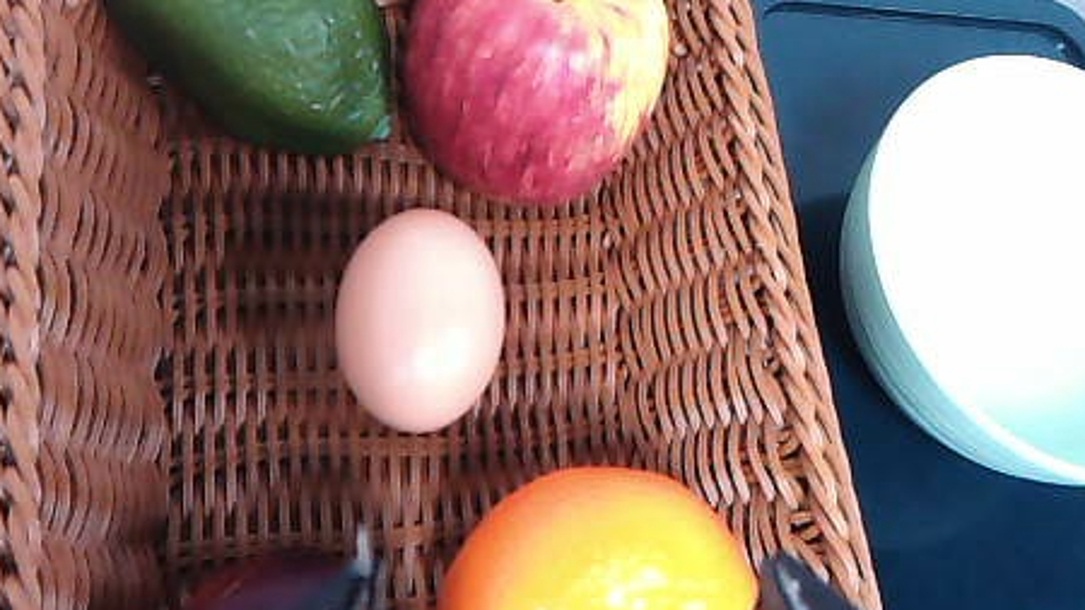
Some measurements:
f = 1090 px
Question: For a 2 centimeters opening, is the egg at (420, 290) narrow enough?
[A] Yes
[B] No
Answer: [B] No

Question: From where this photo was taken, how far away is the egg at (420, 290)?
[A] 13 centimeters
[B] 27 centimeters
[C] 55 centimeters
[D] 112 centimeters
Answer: [B] 27 centimeters

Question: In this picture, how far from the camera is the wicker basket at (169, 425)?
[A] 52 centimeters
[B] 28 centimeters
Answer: [B] 28 centimeters

